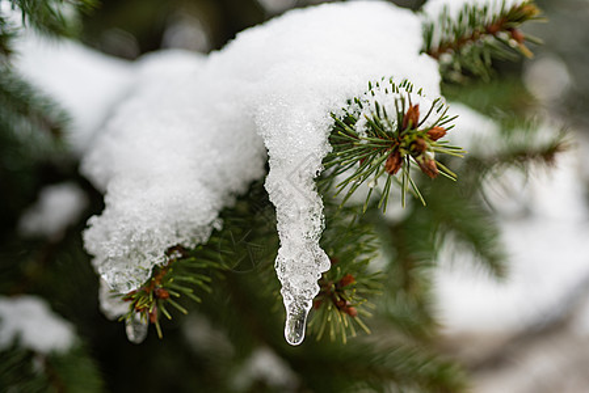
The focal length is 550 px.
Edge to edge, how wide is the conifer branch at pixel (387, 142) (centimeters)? Approx. 4.7 centimetres
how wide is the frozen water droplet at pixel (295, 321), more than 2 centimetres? No
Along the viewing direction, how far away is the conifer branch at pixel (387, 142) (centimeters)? Approx. 20.6 centimetres
